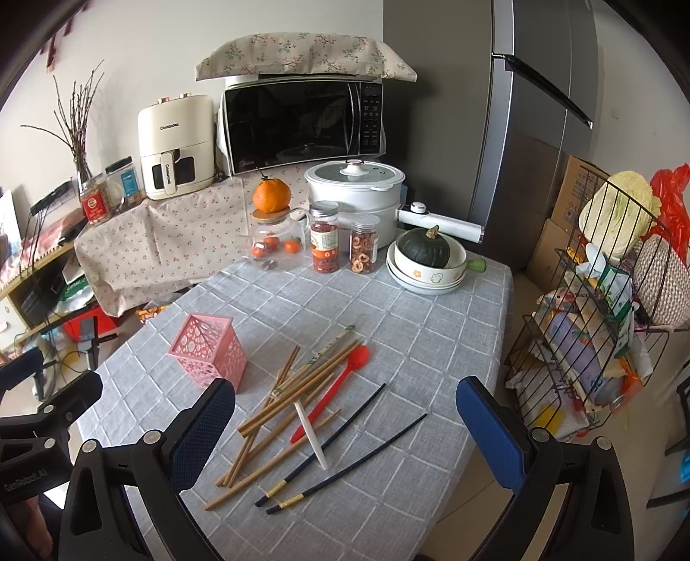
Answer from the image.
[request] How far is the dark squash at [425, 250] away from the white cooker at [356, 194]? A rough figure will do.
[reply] Looks like 7 inches.
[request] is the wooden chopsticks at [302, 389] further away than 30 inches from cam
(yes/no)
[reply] no
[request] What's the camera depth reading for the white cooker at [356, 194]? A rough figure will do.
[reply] Somewhere near 20 inches.
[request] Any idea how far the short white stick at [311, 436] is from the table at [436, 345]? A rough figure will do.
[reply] They're about 10 inches apart.
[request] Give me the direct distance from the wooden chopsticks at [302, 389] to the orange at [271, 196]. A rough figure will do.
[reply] Close to 15 inches.
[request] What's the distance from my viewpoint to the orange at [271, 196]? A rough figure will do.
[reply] Its depth is about 19 inches.
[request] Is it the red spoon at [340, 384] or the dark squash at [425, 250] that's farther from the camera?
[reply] It would be the dark squash.
